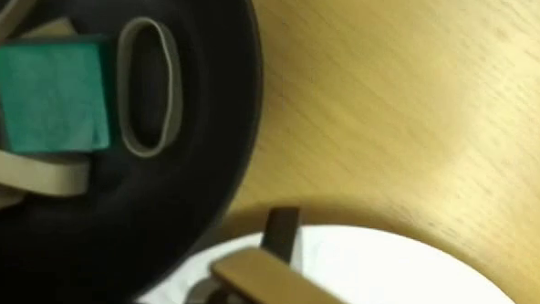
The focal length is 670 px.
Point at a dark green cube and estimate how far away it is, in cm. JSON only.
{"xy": [52, 72], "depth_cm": 23.9}
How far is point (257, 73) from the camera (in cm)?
21.2
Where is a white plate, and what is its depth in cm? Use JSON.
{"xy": [389, 276], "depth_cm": 27.2}
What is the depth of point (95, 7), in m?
0.266
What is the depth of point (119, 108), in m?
0.261
